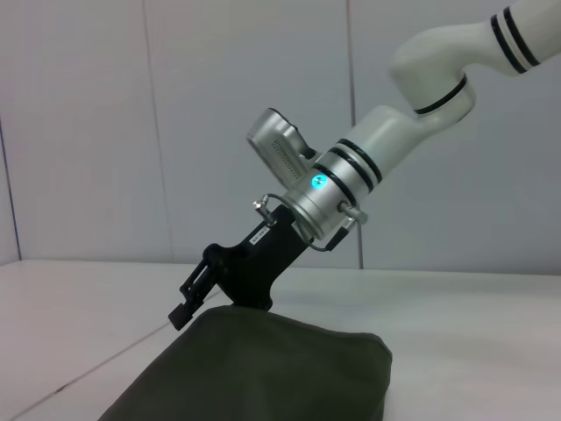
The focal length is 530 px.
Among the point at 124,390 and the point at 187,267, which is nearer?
the point at 124,390

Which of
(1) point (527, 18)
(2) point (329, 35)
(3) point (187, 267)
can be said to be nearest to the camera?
(1) point (527, 18)

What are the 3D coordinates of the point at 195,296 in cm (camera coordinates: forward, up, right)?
(53.8, -8.4, -7.9)

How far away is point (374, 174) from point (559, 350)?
9.89 inches

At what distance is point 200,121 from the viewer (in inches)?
37.62

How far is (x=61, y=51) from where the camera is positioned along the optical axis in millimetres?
1027

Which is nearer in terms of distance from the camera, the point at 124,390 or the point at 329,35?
the point at 124,390

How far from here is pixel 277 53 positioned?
0.879 m

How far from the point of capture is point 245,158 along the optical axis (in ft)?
3.077

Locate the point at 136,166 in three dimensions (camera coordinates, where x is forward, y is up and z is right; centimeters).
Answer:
(102.0, 9.1, -26.3)

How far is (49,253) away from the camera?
1.129 m

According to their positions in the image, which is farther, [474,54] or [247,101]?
[247,101]

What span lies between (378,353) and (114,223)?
695mm

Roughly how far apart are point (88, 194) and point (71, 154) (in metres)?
0.085

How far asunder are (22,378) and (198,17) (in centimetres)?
63.3

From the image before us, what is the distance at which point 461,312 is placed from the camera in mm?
655

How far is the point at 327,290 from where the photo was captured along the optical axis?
0.788m

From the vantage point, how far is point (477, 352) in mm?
544

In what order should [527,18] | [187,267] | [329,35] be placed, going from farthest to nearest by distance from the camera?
[187,267] > [329,35] > [527,18]

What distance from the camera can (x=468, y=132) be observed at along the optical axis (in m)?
0.786

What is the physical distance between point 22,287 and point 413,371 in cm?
70.5

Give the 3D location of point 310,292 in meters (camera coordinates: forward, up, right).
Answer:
(0.790, -0.116, 0.054)

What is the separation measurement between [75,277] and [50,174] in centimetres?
24.8
